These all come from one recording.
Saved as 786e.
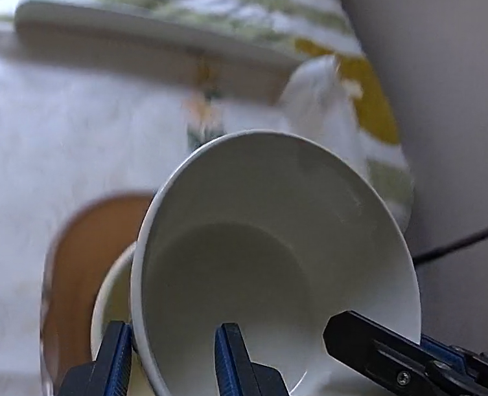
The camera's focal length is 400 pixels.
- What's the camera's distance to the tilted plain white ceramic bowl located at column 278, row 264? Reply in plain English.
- Maybe 0.156 m.
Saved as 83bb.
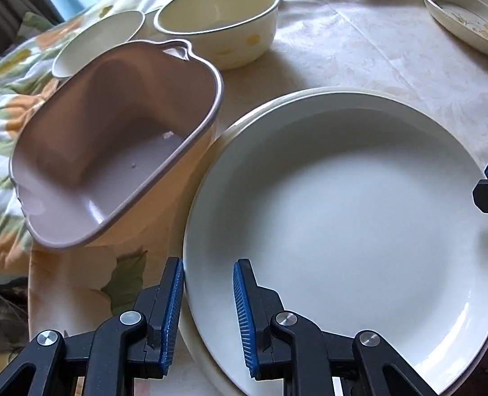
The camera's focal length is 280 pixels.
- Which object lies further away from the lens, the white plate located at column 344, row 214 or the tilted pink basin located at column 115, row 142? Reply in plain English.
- My answer is the tilted pink basin.
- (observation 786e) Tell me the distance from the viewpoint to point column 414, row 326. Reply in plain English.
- Around 0.135 m.
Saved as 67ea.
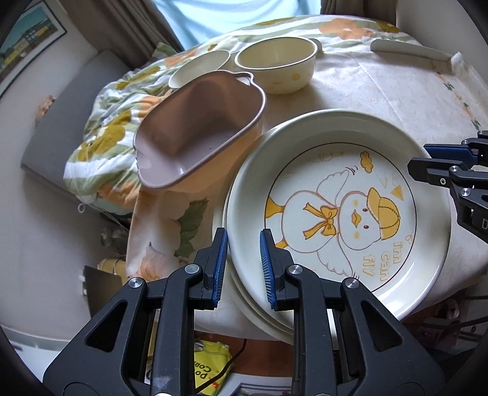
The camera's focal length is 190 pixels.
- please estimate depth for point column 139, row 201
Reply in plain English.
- It's 0.202 m away.
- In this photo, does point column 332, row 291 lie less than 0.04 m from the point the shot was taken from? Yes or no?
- no
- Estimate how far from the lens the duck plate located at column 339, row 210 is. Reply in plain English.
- 0.128 m from the camera.
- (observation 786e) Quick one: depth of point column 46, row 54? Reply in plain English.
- Looks like 0.269 m.
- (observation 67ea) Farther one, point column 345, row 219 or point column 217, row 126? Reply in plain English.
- point column 217, row 126
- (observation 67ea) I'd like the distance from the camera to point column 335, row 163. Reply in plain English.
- Depth: 0.143 m.
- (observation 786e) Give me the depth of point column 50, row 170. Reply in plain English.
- The camera is 0.233 m from point column 50, row 170.
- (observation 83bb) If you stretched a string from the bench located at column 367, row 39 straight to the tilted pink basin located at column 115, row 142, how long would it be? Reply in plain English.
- Somewhere around 0.260 m.
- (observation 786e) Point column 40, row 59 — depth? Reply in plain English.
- Depth: 0.265 m.
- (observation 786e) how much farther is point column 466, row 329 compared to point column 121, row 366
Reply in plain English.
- Point column 466, row 329 sits 0.609 m further back.
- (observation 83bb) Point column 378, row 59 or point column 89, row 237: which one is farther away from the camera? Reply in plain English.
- Point column 378, row 59 is the more distant one.
